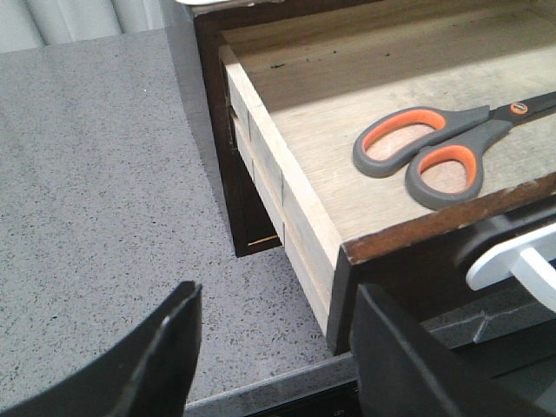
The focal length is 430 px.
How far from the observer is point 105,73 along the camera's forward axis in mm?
626

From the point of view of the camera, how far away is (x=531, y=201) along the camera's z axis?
6.28 inches

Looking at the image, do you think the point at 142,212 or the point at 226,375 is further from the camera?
the point at 142,212

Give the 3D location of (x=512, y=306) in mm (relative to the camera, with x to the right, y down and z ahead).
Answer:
(177, 87, 326)

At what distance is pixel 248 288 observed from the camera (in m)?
0.353

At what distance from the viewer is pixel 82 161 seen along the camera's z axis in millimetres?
483

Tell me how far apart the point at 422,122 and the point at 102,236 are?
0.974 ft

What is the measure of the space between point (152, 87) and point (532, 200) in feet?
1.747

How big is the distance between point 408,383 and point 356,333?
0.033 meters

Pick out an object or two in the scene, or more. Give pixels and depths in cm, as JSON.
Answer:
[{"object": "speckled grey table", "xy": [95, 191], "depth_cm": 44.6}]

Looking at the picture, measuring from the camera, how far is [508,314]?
1.074 ft

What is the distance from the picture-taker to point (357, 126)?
0.975 feet

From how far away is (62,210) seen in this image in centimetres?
42.8

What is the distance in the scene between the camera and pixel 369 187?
0.263m

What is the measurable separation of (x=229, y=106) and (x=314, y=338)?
180mm

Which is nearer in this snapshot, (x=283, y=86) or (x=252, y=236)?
(x=283, y=86)

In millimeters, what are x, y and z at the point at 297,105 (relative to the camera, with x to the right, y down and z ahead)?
(14, -62, 310)

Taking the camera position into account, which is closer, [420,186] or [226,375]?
[420,186]
